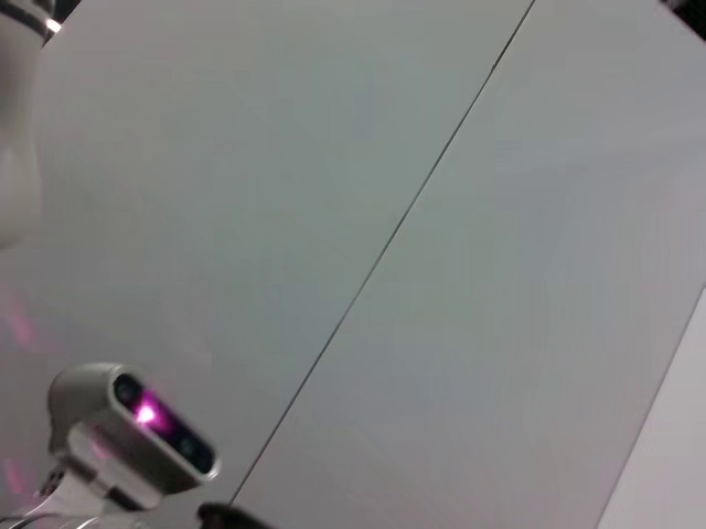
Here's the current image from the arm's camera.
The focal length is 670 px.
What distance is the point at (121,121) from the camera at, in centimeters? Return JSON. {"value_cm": 68.9}
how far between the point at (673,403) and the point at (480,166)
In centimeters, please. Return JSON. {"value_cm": 36.0}
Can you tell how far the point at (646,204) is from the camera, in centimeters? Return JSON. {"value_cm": 84.7}
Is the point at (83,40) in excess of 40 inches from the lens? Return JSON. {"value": false}
